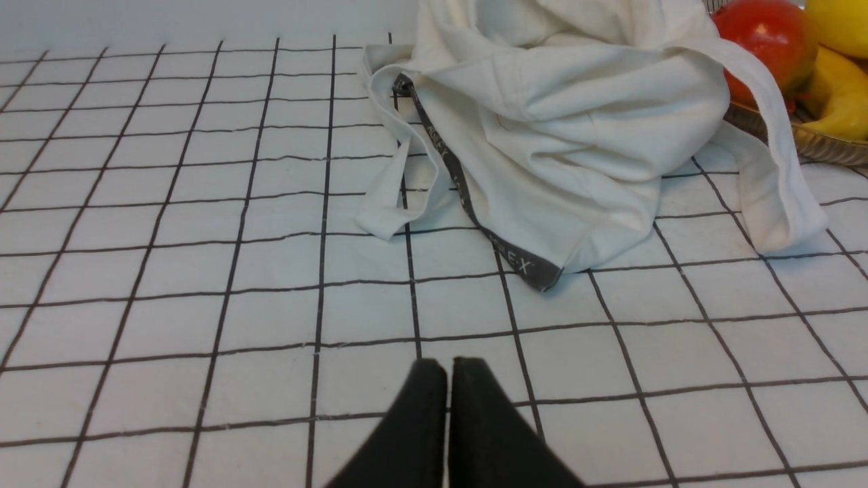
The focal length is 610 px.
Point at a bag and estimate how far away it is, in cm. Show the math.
Location: (577, 136)
Opposite edges: (399, 145), (795, 145)
Size in pixels = 795 − 399 = 396 px
Actual size ≈ 21.5 cm
Distance from the camera = focal length × actual size ÷ size in pixels = 610 × 21.5 ÷ 396 = 33.1 cm
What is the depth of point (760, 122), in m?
0.372
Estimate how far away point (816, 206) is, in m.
0.302
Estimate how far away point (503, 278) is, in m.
0.317
